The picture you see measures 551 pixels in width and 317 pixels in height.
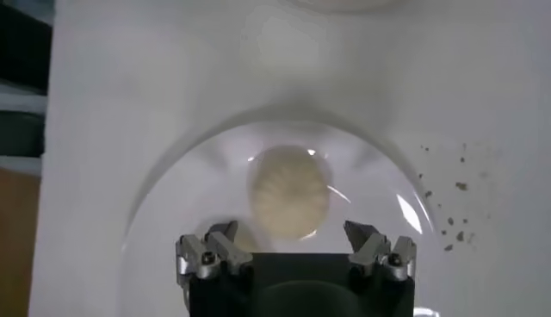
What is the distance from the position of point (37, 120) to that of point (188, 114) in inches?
30.16

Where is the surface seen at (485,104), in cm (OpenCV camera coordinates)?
(23.8, -6.3, 32.1)

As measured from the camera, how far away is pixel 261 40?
30.1cm

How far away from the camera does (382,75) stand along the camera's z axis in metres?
0.31

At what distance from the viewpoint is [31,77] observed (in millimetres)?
668

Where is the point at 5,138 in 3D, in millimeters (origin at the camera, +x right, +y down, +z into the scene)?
(-753, -59, 772)

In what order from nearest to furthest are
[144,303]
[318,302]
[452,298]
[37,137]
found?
[318,302] → [144,303] → [452,298] → [37,137]

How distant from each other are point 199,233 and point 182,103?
0.13 metres

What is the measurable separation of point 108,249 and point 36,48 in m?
0.66

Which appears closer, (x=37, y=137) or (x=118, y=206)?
(x=118, y=206)

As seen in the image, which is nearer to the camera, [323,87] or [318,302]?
[318,302]

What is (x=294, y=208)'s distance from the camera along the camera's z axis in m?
0.29

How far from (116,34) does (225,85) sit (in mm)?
124

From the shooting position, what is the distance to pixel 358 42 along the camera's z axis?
0.31 m

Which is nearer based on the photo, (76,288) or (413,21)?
(76,288)

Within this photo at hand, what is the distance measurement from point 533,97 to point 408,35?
0.17 m

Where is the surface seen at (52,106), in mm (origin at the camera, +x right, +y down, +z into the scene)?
(-227, -54, 281)

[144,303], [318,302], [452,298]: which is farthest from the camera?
[452,298]

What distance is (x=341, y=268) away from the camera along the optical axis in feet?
0.49

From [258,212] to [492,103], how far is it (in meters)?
0.29

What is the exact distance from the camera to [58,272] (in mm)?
275

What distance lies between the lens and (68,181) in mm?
279

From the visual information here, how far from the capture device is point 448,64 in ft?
1.05
